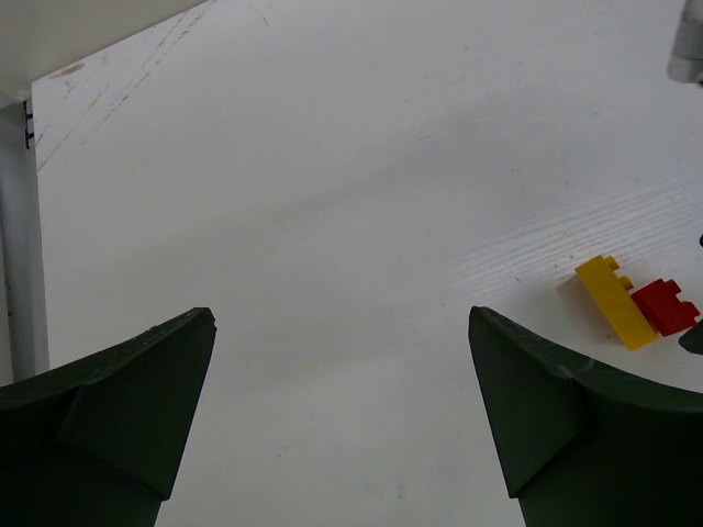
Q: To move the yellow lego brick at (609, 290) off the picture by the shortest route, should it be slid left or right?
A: right
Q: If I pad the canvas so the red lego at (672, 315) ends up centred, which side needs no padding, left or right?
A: left
